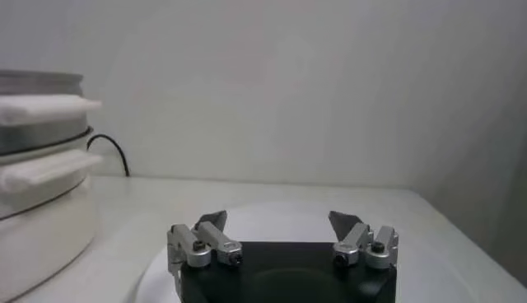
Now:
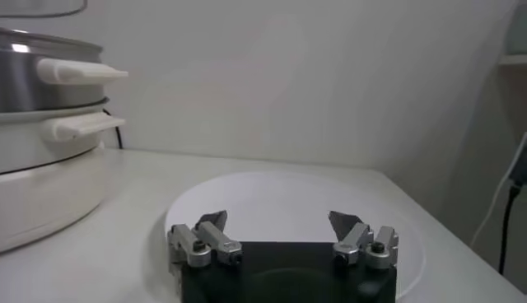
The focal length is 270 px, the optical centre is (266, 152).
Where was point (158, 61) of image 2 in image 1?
[159, 81]
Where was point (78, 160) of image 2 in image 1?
[47, 208]
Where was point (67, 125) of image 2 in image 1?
[18, 174]
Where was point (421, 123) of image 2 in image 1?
[461, 133]
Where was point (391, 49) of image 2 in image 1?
[420, 50]
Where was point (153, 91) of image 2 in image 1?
[156, 114]
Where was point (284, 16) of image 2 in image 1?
[291, 22]
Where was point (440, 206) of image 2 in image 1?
[491, 230]
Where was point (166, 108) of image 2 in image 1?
[170, 130]
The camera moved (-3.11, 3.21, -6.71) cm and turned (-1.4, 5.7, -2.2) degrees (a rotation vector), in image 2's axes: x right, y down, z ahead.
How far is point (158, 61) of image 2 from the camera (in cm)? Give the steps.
Match in image 1: (159, 81)
Lens distortion: small
Corrected for the turn = (159, 81) rotated by (1.4, -5.7, 2.2) degrees = (129, 66)
Disparity in x = 129 − 158 = -29 px
Pixels from centre = 129 − 266 = -137 px
Depth = (focal length × move right − pixels from centre × move ahead) / disparity = (270 × (-3.11) − (-137) × (-6.71)) / (-29) = (-839.7 − 919.27) / (-29) = -1758.97 / (-29) = 60.7 cm
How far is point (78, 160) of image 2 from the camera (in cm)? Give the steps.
Match in image 1: (47, 208)
Lens distortion: small
Corrected for the turn = (47, 208) rotated by (1.4, -5.7, 2.2) degrees = (-3, 196)
Disparity in x = -3 − 78 = -81 px
Pixels from centre = -3 − 266 = -269 px
Depth = (focal length × move right − pixels from centre × move ahead) / disparity = (270 × (-3.11) − (-269) × (-6.71)) / (-81) = (-839.7 − 1804.99) / (-81) = -2644.69 / (-81) = 32.7 cm
